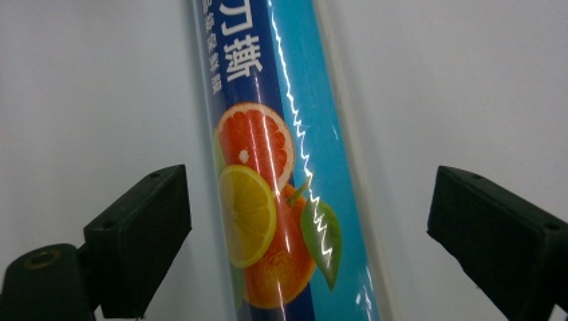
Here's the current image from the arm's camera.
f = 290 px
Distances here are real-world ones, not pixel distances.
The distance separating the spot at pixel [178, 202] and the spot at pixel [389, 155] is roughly 0.12 m.
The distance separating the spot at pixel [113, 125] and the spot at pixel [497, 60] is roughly 0.23 m.
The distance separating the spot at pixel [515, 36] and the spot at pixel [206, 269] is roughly 0.24 m.
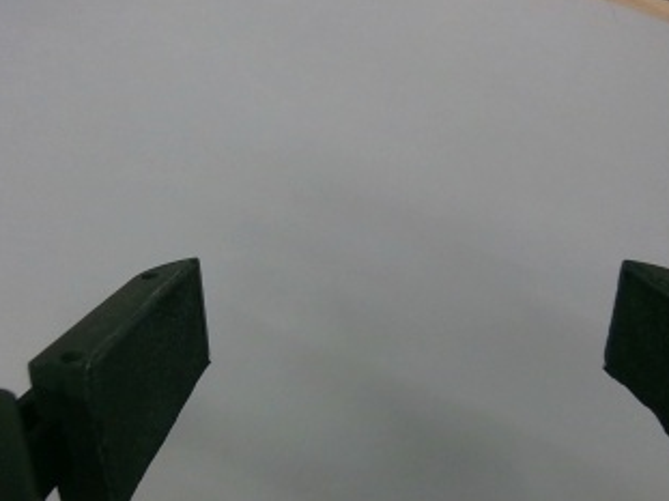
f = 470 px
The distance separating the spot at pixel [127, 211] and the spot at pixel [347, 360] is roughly 0.09 m.
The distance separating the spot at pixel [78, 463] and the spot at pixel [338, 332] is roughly 0.09 m.
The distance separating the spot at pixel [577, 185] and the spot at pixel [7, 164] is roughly 0.22 m.
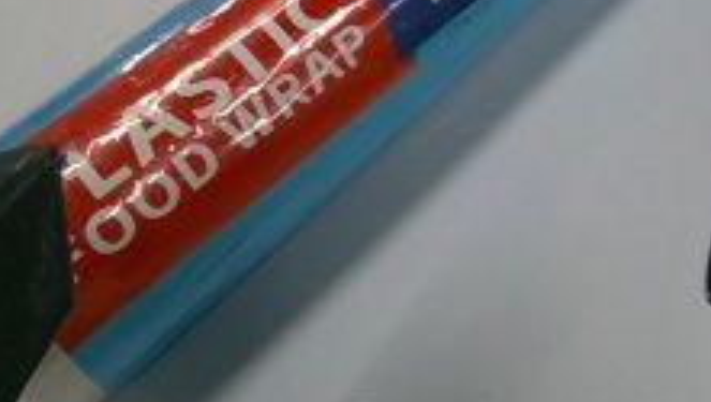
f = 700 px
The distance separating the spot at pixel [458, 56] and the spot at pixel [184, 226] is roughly 0.08 m.
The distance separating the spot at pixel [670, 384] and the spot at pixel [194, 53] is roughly 0.12 m.
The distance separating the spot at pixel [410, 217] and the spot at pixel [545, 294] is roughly 0.04 m.
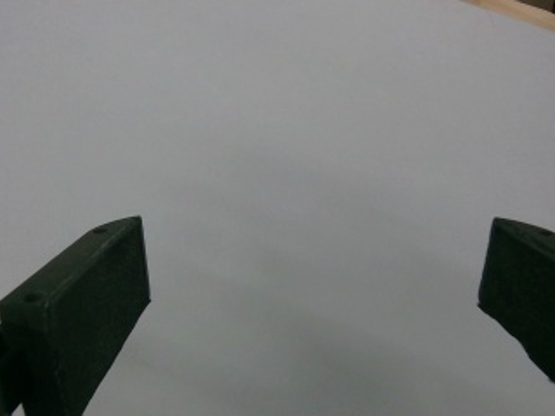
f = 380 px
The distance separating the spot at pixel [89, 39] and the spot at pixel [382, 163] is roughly 0.18 m.
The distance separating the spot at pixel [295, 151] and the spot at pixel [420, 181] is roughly 0.07 m.
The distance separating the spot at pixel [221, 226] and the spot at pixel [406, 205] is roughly 0.09 m.
